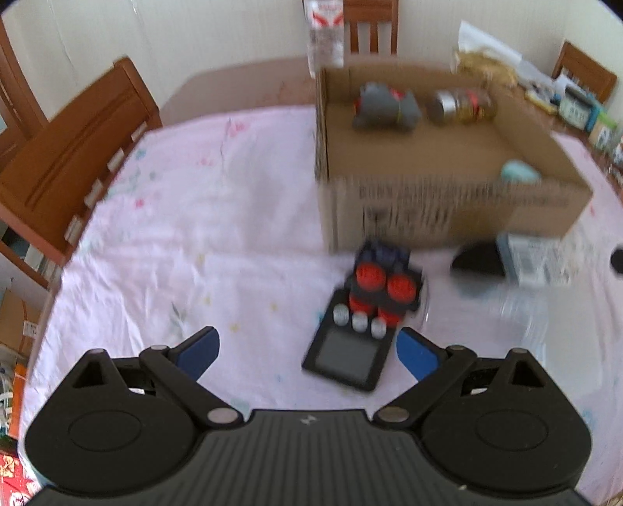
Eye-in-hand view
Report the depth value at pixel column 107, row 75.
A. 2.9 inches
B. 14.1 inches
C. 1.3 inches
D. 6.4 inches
B
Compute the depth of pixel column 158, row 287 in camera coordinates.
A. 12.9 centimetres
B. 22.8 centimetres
B
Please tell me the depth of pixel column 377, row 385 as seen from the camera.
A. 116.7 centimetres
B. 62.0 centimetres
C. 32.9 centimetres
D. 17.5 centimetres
D
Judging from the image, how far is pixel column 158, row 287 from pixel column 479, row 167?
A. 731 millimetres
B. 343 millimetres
B
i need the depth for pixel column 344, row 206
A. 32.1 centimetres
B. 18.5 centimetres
B
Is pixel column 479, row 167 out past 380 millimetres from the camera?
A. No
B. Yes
A
